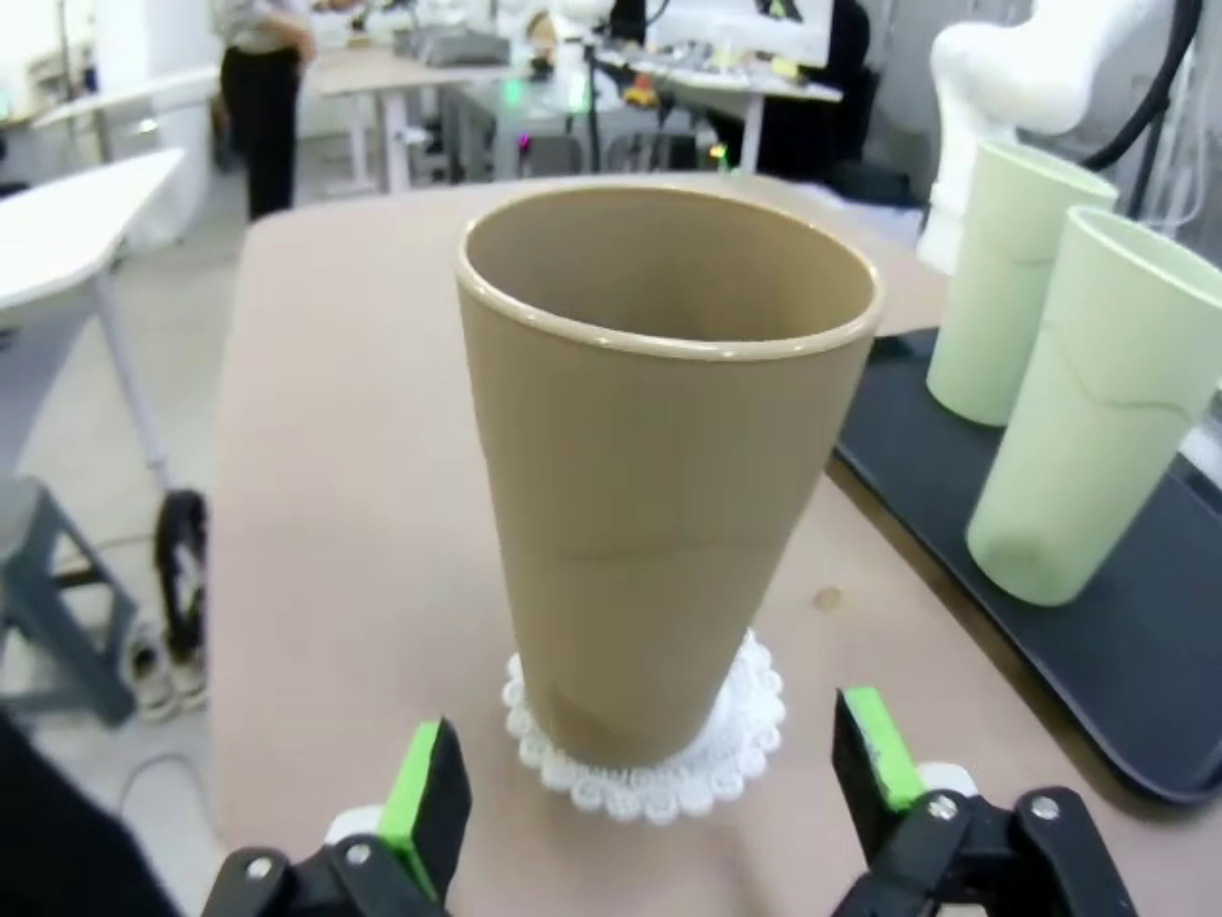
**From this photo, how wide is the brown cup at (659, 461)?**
about 0.069 metres

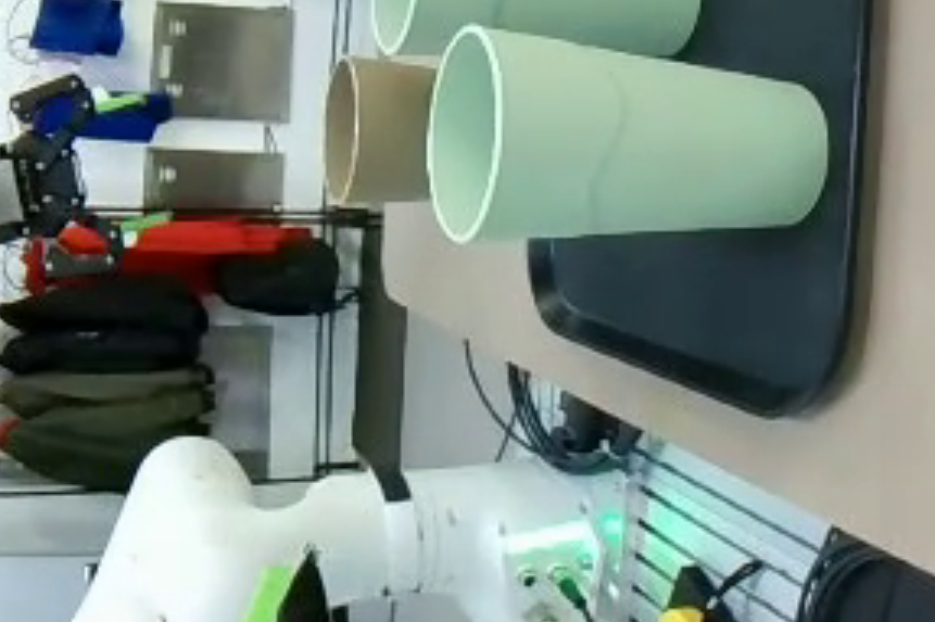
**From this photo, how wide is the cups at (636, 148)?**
about 0.072 metres

